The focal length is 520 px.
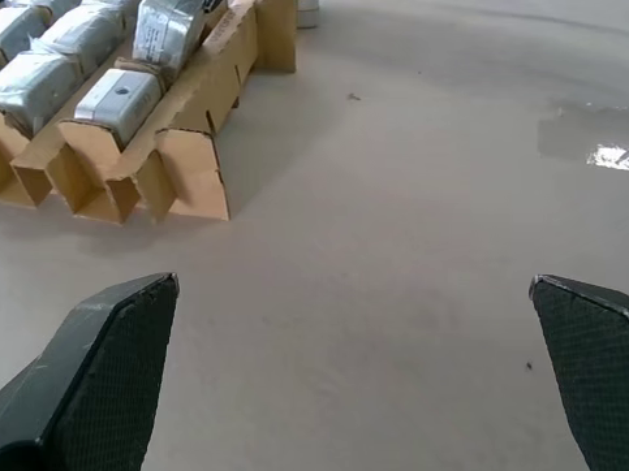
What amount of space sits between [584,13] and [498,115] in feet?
0.490

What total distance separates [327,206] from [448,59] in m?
0.153

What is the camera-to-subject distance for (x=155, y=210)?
21.8cm

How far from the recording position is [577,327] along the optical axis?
87 millimetres

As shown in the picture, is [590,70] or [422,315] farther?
[590,70]

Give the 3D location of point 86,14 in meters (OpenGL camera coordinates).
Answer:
(-0.121, 0.117, -0.269)

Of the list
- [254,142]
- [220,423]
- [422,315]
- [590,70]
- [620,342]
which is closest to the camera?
[620,342]

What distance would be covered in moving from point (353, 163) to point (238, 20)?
108 mm

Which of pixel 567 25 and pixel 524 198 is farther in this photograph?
pixel 567 25

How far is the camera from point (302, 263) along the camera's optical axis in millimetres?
212

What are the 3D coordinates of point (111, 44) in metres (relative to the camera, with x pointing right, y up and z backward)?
(-0.107, 0.101, -0.269)

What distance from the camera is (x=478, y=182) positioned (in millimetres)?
245

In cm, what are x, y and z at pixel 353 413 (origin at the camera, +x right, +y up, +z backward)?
(1.3, -5.8, -16.5)

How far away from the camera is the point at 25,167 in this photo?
21.2 centimetres

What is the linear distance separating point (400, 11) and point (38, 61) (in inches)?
9.66

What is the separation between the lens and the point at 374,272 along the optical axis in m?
0.207

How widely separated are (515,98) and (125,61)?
0.689 feet

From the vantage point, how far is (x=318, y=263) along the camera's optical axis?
0.211 meters

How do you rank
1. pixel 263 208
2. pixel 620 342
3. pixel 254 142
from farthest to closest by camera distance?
pixel 254 142, pixel 263 208, pixel 620 342

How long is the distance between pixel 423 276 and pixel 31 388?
16.4 centimetres

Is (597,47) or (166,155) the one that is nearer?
(166,155)

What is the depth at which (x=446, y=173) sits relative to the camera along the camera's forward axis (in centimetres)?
25.0

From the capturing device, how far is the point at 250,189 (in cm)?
24.5
